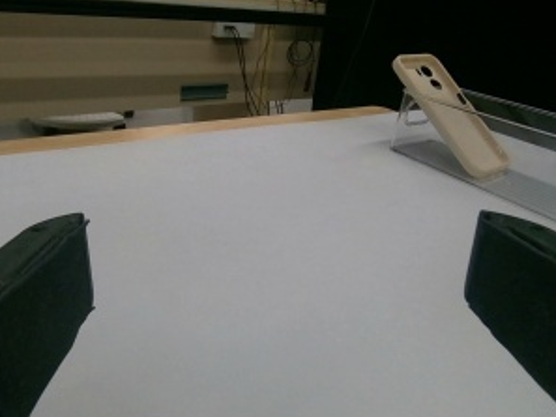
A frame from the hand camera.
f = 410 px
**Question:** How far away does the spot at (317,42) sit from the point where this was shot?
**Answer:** Around 70.3in

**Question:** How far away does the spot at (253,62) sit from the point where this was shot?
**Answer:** Around 66.0in

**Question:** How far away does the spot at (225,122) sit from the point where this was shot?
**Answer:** Around 23.1in

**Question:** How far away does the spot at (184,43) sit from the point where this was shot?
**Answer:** Around 57.5in

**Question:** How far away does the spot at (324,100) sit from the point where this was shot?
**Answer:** Around 63.3in

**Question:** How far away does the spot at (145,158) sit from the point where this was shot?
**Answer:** Around 15.5in

